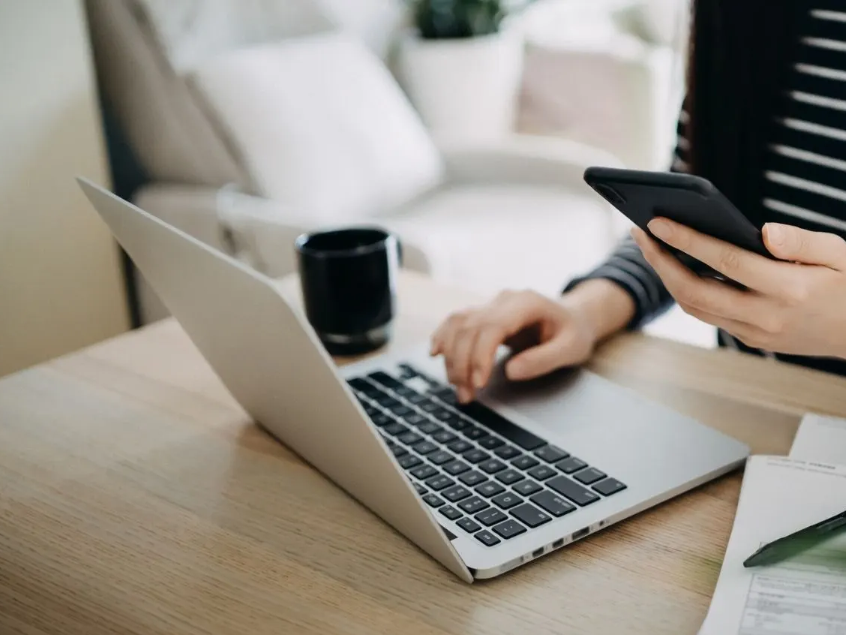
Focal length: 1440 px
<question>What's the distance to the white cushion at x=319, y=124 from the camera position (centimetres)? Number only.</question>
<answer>239.2</answer>
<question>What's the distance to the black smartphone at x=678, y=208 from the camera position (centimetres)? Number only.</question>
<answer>89.6</answer>
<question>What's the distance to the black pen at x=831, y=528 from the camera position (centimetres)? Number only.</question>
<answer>86.9</answer>
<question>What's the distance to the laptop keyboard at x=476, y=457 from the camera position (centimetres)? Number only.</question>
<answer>95.8</answer>
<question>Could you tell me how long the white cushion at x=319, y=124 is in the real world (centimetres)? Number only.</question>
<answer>44.7</answer>
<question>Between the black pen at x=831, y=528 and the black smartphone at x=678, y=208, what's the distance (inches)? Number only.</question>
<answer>8.5</answer>
